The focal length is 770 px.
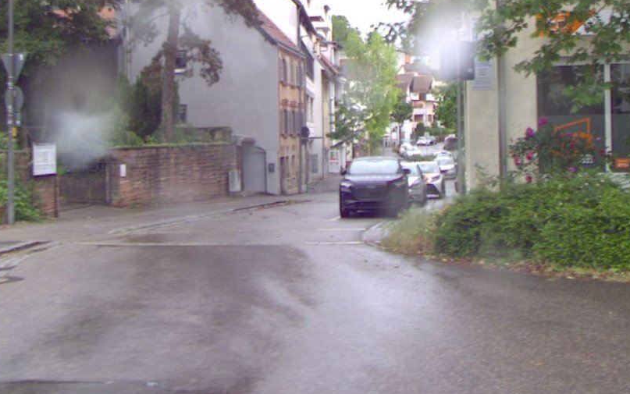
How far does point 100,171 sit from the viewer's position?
2545 cm

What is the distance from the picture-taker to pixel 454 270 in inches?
381

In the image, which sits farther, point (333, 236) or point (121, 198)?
point (121, 198)

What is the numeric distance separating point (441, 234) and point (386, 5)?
12.5ft

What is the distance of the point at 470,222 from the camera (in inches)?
433

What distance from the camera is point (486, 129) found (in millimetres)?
17487

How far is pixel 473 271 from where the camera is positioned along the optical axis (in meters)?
9.57

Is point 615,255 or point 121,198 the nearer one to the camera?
point 615,255

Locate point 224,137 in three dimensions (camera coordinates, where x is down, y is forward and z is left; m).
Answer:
(-2.55, 34.24, 4.05)

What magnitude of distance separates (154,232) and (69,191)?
1021 centimetres

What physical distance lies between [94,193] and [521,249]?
60.0 feet

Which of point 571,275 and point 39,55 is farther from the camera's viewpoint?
point 39,55

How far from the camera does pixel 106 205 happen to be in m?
24.1

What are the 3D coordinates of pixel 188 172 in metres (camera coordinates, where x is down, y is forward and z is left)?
(-0.91, 29.54, 4.85)

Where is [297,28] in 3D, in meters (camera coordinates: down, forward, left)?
(-9.09, 42.81, 1.00)

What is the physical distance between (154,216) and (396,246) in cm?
1049

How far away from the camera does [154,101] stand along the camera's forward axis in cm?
3128

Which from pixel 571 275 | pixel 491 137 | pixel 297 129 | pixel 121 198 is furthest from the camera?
pixel 297 129

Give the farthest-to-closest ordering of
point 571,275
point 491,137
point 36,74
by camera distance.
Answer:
point 36,74, point 491,137, point 571,275

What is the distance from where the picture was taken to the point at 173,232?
1637cm

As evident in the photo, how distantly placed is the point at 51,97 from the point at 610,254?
32.3 m

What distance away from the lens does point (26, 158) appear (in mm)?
19476

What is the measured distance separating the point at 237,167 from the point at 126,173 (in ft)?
36.0
